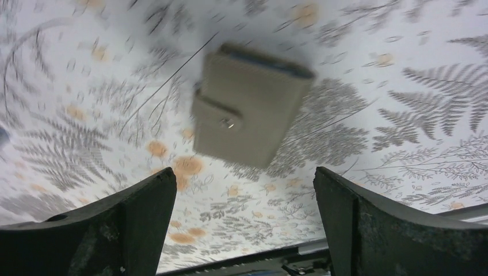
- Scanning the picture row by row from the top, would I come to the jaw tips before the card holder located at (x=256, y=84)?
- No
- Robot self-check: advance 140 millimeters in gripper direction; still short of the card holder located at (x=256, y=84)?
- No
